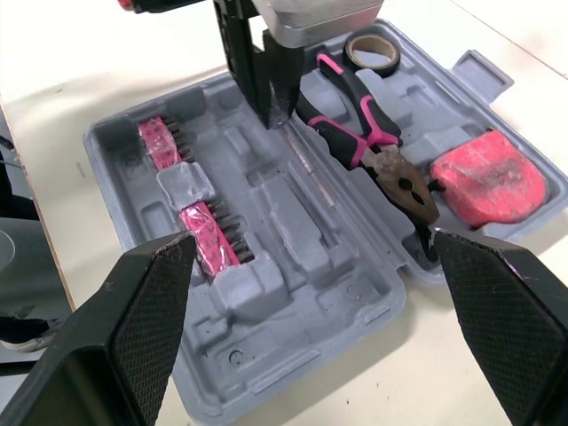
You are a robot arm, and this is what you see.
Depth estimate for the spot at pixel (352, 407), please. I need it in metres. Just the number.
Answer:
0.167
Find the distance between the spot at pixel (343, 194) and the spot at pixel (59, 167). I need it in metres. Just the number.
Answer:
0.193
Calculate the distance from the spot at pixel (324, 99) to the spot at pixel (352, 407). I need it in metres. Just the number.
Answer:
0.196
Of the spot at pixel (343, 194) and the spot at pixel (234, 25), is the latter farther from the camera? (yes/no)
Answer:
no
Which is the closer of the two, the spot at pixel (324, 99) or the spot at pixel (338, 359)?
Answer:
spot at pixel (338, 359)
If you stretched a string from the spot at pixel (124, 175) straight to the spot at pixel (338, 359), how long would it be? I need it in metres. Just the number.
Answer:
0.172
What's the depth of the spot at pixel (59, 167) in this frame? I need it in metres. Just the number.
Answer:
0.236
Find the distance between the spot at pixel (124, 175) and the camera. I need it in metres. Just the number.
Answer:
0.225
